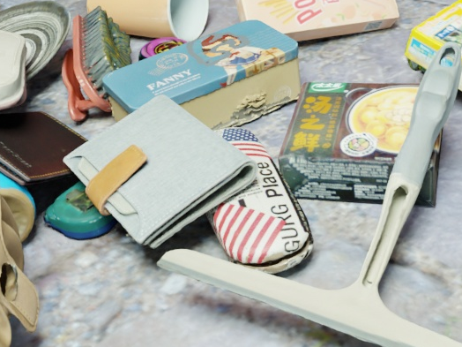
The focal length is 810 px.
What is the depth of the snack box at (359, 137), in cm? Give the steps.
Edges: (281, 146), (441, 146)
Actual size ≈ 12.6 cm
Size in the image = 441 - 281 = 160 px
Distance = focal length * actual size / size in the image = 810 * 12.6 / 160 = 63.8 cm
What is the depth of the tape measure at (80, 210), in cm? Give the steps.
Edges: (60, 194), (99, 237)
Actual size ≈ 4.6 cm
Size in the image = sqrt((99 - 60)^2 + (237 - 194)^2) = 58 px
Distance = focal length * actual size / size in the image = 810 * 4.6 / 58 = 64.2 cm
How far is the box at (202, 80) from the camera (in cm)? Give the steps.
Edges: (113, 116), (297, 47)
Actual size ≈ 17.9 cm
Size in the image = sqrt((297 - 113)^2 + (116 - 47)^2) = 197 px
Distance = focal length * actual size / size in the image = 810 * 17.9 / 197 = 73.6 cm
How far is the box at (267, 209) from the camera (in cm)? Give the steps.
Edges: (218, 131), (295, 267)
Actual size ≈ 11.7 cm
Size in the image = sqrt((295 - 218)^2 + (267 - 131)^2) = 156 px
Distance = focal length * actual size / size in the image = 810 * 11.7 / 156 = 60.8 cm
